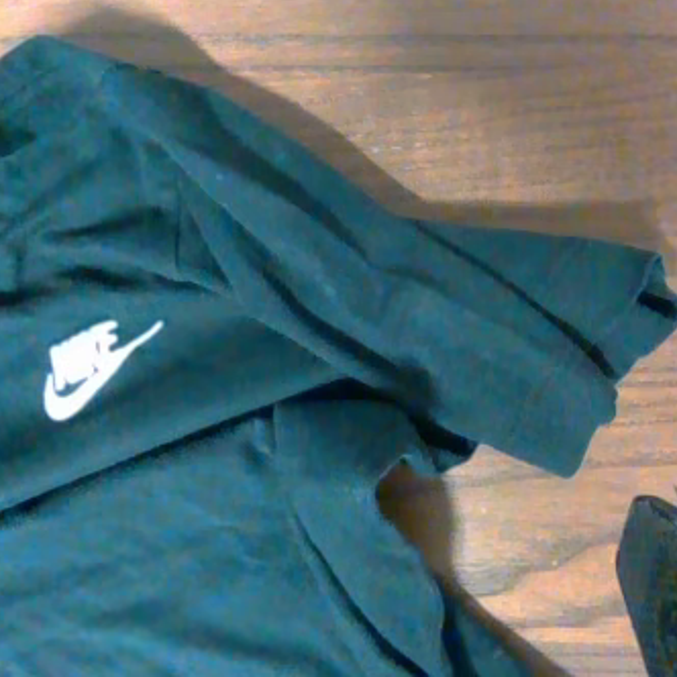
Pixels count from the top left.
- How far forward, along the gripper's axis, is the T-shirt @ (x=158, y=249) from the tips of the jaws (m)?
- 0.144 meters
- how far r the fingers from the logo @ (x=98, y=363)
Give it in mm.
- 156 millimeters
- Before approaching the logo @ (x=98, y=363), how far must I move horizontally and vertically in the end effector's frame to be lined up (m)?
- left: 0.069 meters; down: 0.045 meters
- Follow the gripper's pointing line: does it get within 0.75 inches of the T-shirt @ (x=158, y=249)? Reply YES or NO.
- NO
